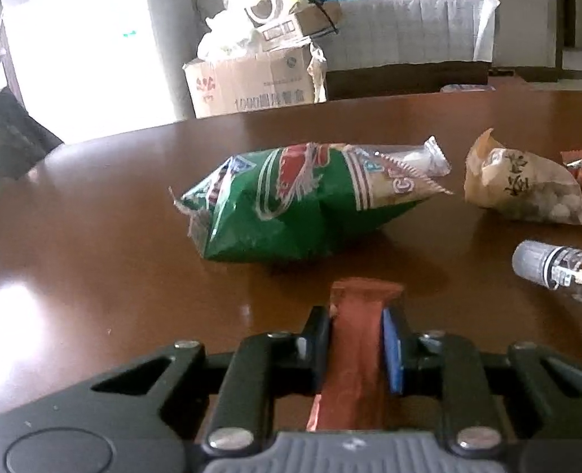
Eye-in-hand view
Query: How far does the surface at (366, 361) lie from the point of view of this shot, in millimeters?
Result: 128
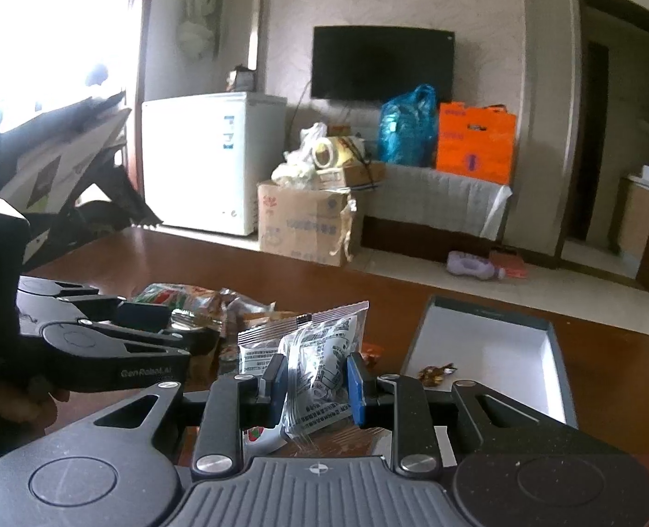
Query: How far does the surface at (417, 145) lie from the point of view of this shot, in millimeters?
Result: 1771
